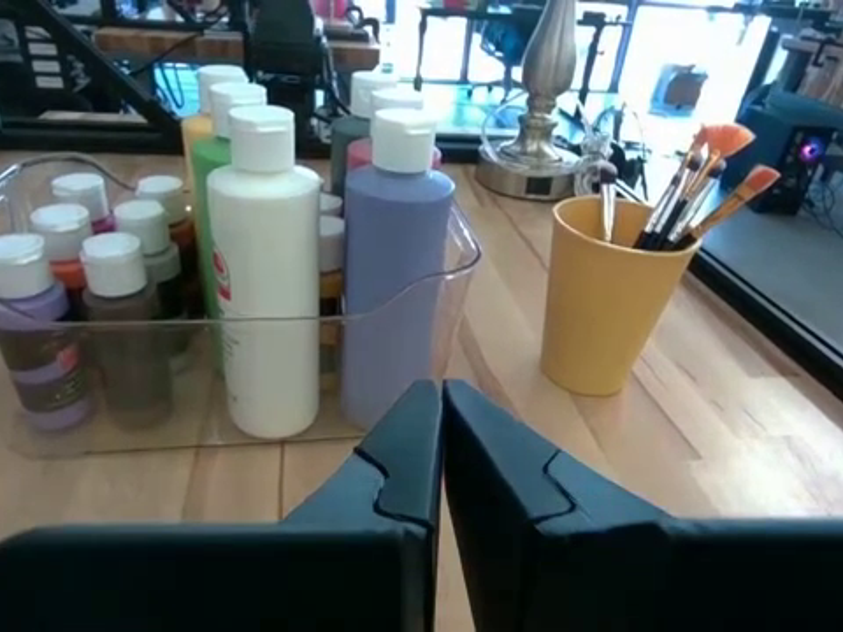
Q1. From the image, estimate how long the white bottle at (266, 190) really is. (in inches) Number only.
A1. 6.4

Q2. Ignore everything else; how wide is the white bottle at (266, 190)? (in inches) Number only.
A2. 1.7

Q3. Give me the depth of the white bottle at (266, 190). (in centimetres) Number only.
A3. 22.9

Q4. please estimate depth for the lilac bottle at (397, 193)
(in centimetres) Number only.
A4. 24.2

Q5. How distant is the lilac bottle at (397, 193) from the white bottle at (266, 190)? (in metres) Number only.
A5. 0.055

